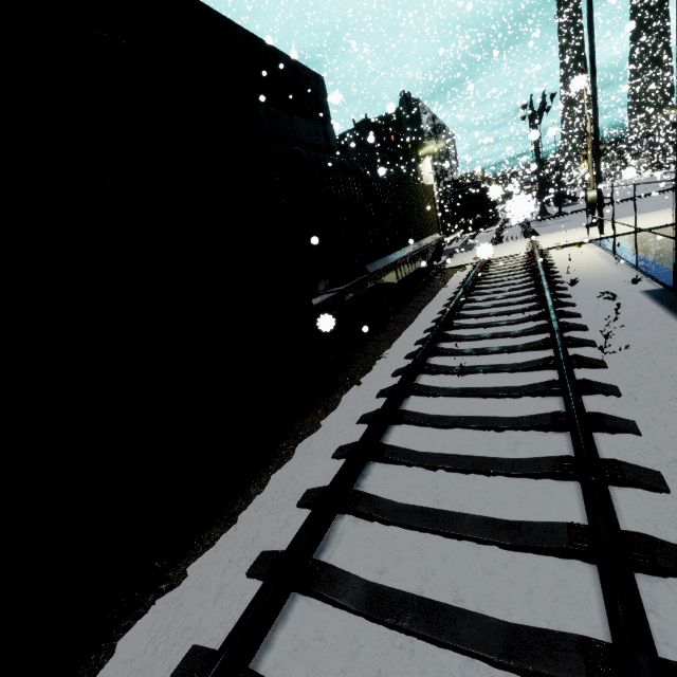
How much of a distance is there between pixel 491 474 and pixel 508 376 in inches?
84.5

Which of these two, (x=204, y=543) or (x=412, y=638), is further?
(x=204, y=543)

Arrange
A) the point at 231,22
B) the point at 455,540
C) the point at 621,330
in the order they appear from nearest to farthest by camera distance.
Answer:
the point at 455,540, the point at 621,330, the point at 231,22

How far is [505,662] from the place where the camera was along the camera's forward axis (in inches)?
72.7

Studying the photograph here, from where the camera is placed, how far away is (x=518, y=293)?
8.93 m

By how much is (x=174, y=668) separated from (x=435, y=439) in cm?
299

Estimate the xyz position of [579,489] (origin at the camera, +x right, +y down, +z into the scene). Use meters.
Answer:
(1.98, 1.24, 2.79)

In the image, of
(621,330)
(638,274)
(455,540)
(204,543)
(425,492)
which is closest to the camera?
(455,540)

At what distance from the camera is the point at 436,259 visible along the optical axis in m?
16.9

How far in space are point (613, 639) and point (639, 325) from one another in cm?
563

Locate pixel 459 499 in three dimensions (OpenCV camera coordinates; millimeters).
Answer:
(1090, 1451, 3045)

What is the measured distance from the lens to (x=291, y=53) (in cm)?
558

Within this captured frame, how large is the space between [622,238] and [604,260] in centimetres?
384

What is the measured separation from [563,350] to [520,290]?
5.36m

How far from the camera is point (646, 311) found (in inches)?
242

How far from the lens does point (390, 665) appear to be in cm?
201

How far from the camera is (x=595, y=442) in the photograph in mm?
3117

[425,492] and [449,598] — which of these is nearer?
[449,598]

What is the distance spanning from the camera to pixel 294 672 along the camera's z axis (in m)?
2.08

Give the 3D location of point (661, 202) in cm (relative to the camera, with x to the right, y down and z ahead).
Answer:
(2088, -878, 2188)

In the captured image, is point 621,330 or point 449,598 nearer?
point 449,598

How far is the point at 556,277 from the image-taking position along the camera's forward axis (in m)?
9.58

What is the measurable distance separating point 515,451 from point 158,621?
3.54m
